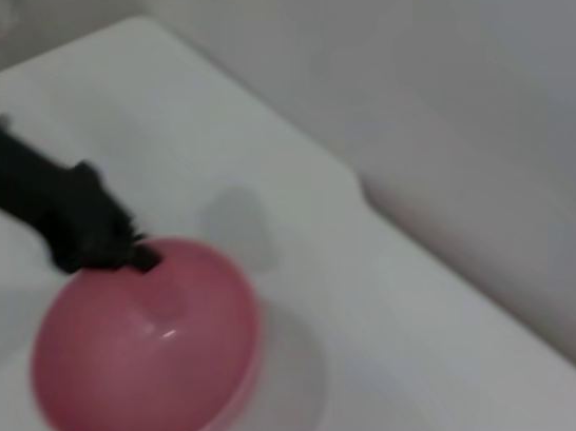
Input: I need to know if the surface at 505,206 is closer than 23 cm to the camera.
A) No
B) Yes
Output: A
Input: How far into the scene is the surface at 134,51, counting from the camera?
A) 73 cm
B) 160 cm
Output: A
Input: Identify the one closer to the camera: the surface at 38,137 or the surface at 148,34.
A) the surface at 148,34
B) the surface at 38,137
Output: B
